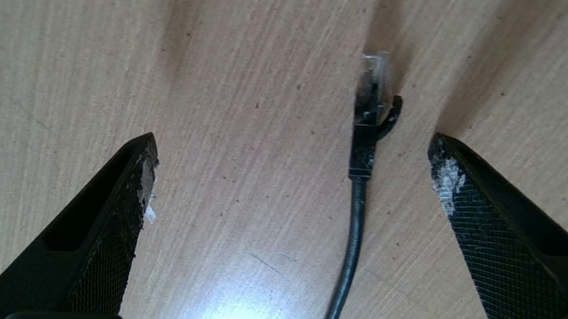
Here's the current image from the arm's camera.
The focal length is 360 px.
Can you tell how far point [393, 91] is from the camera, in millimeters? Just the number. 115
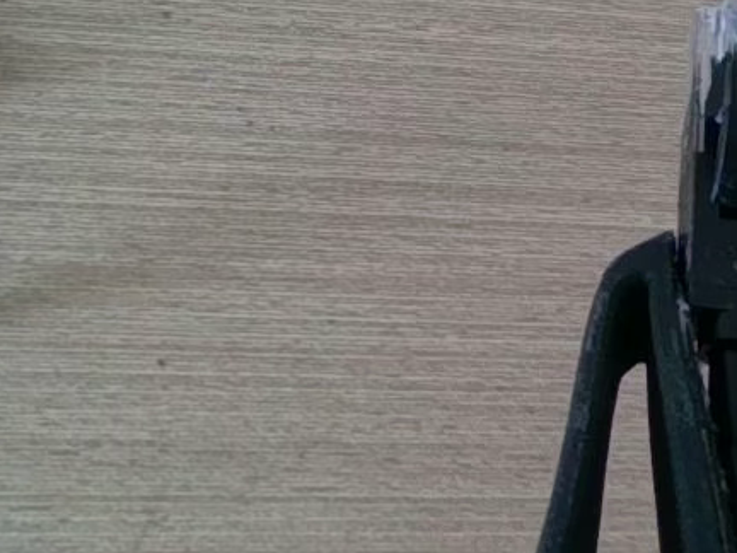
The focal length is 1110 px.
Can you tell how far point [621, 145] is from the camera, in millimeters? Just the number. 165
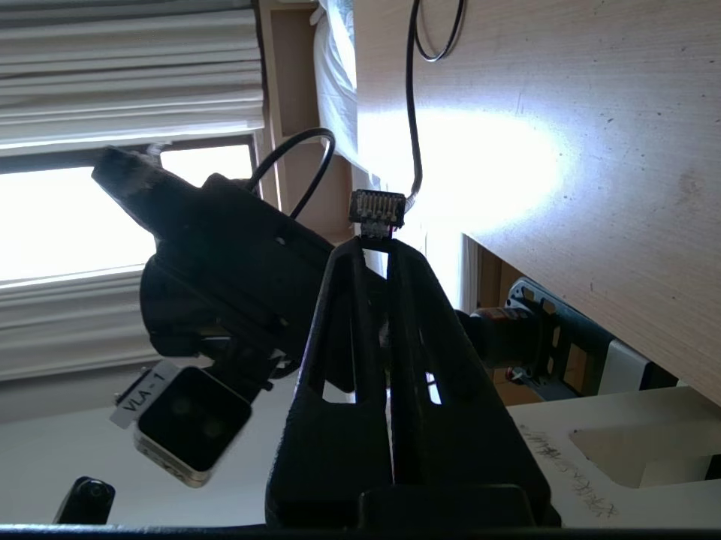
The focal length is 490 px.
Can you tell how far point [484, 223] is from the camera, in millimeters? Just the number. 563
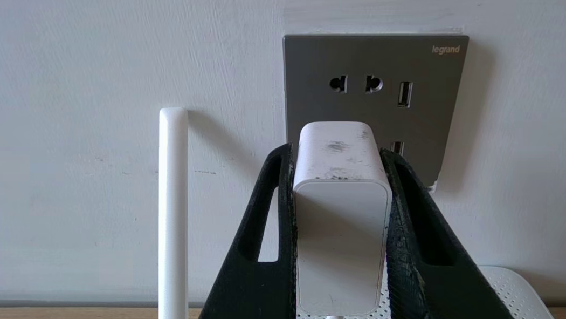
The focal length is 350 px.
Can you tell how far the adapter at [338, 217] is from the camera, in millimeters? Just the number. 104
